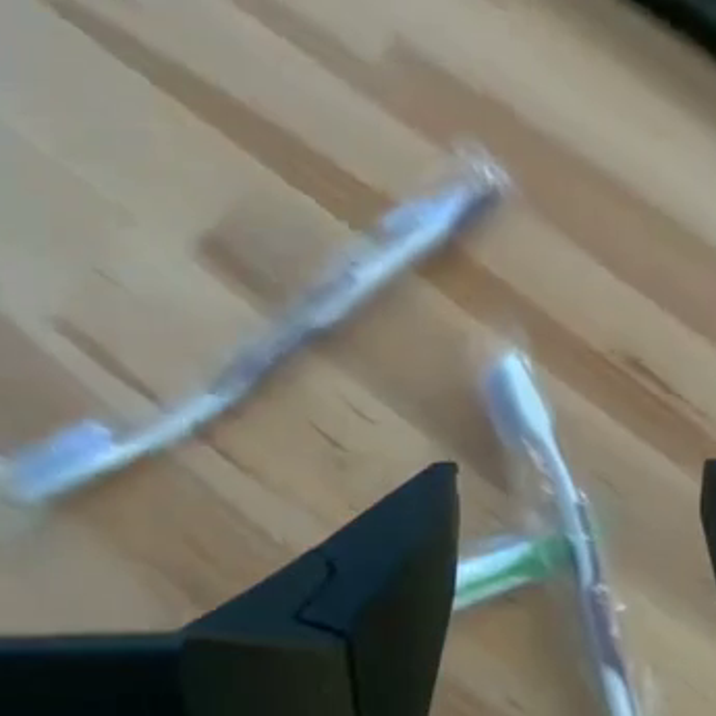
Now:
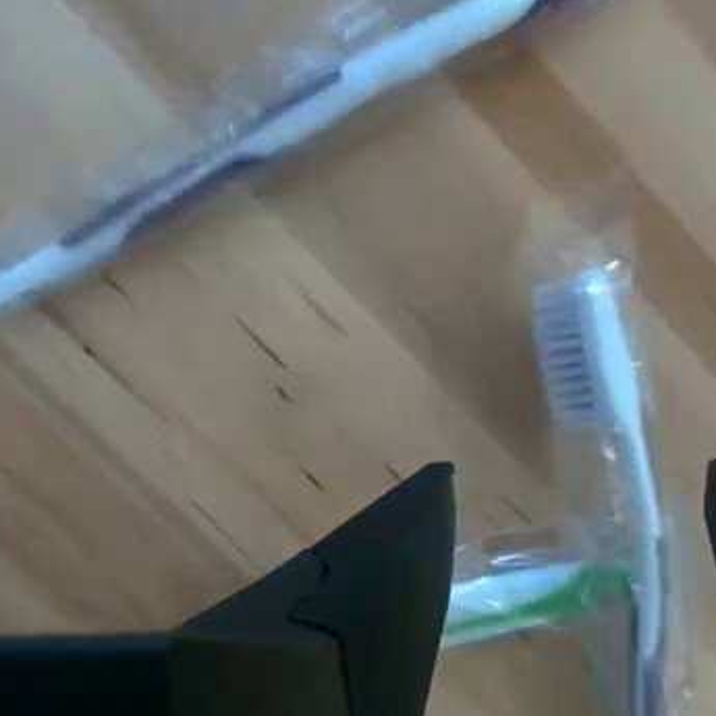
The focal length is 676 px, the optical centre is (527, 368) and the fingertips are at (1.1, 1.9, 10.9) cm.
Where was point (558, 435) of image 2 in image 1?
[509, 460]
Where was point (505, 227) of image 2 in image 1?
[456, 343]
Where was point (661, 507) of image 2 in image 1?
[576, 487]
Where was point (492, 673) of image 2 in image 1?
[495, 624]
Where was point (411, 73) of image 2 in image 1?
[396, 270]
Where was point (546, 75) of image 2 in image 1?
[470, 259]
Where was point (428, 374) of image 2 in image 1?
[426, 437]
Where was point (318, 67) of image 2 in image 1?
[341, 276]
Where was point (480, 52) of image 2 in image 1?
[431, 254]
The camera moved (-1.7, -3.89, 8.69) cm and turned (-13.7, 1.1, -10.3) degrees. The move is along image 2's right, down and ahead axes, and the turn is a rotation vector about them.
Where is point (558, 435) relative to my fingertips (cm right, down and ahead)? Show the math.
In image 1: (509, 460)
Lens distortion: small
Corrected for the turn = (509, 460) rotated by (13.7, -1.1, 10.3) degrees = (494, 293)
Shift in y = 293 - 435 = -142 px
Pixels from centre = 293 - 368 = -75 px
Depth = (focal length · move down - pixels from centre · move ahead) / shift = (676 · (-3.89) - (-75) · 8.69) / (-142) = (-2629.64 - (-651.75)) / (-142) = -1977.89 / (-142) = 13.9 cm
Right of the camera = (x - centre x) · depth / focal length = (558 - 527) · 13.9 / 676 = 0.6 cm
Down from the camera = (y - centre y) · depth / focal length = (435 - 368) · 13.9 / 676 = 1.4 cm
Offset = (right, down, depth) - fingertips = (0.6, 1.4, 13.9) - (1.1, 1.9, 10.9) = (-0.5, -0.5, 3.0) cm
Between the fingers? no
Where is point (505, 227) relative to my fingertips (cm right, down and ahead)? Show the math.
In image 1: (456, 343)
Lens distortion: small
Corrected for the turn = (456, 343) rotated by (13.7, -1.1, 10.3) degrees = (461, 163)
Shift in y = 163 - 227 = -64 px
Pixels from centre = 163 - 368 = -205 px
Depth = (focal length · move down - pixels from centre · move ahead) / shift = (676 · (-3.89) - (-205) · 8.69) / (-64) = (-2629.64 - (-1781.45)) / (-64) = -848.19 / (-64) = 13.3 cm
Right of the camera = (x - centre x) · depth / focal length = (505 - 527) · 13.3 / 676 = -0.4 cm
Down from the camera = (y - centre y) · depth / focal length = (227 - 368) · 13.3 / 676 = -2.8 cm
Offset = (right, down, depth) - fingertips = (-0.4, -2.8, 13.3) - (1.1, 1.9, 10.9) = (-1.5, -4.7, 2.4) cm
Between the fingers? no
